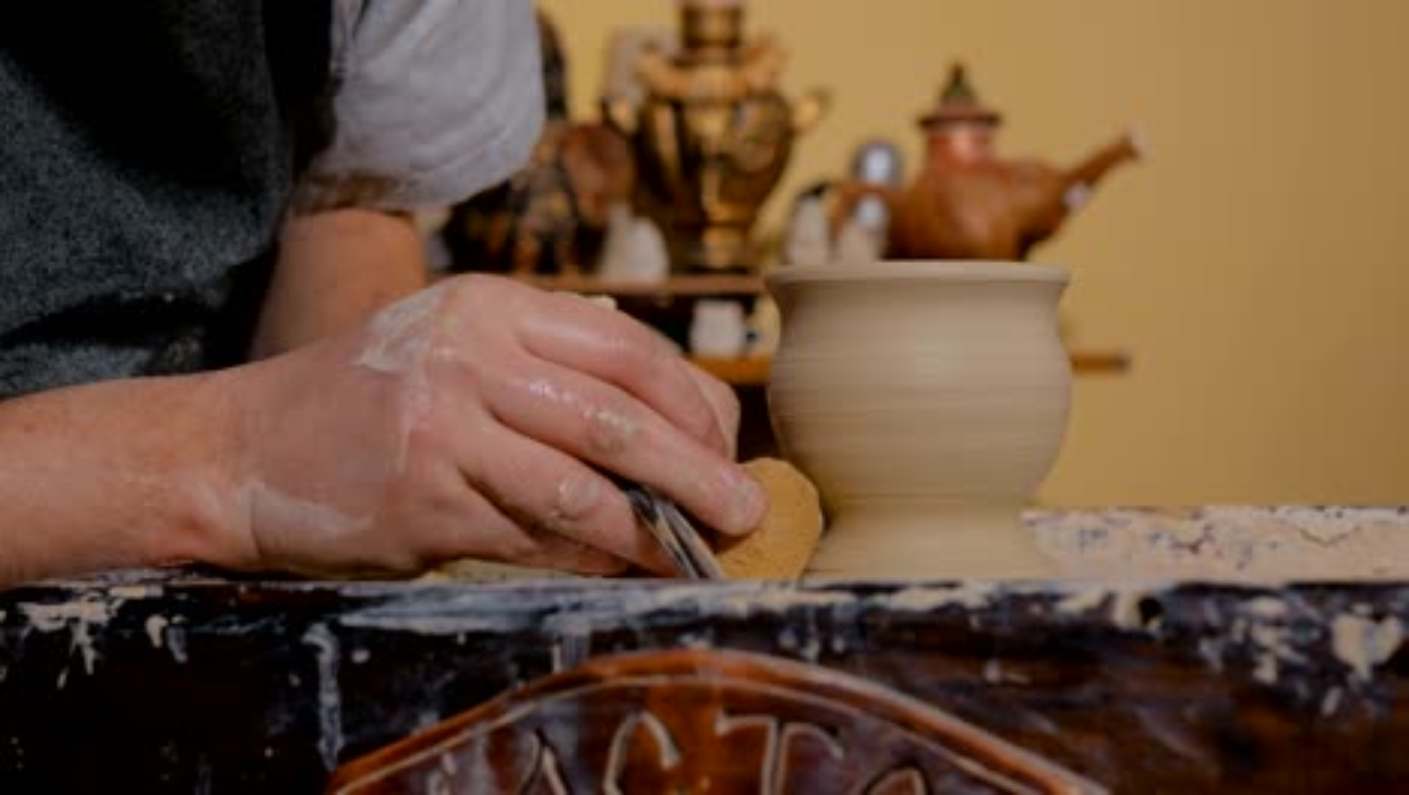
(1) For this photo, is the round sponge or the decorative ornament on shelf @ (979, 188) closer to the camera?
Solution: round sponge
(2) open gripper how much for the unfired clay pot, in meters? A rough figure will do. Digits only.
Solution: 0.11
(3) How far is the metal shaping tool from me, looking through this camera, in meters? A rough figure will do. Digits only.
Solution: 1.09
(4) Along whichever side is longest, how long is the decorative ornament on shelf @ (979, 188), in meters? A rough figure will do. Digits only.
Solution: 0.29
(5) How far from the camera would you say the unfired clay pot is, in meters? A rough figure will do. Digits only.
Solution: 1.17
